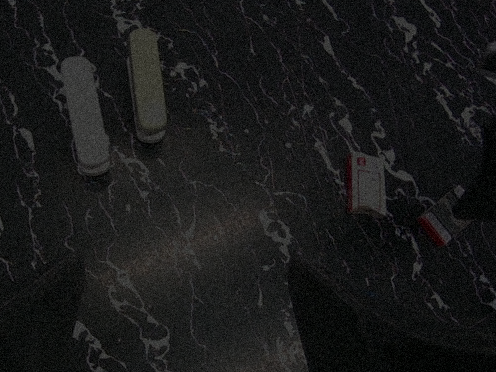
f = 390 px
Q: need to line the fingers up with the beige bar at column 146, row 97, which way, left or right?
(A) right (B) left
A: B
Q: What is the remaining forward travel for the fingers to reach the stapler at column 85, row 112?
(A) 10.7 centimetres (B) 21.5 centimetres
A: B
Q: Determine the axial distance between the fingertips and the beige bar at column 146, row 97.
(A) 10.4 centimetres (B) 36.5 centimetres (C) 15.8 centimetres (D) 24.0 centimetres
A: D
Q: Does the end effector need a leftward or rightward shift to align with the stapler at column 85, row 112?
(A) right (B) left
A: B
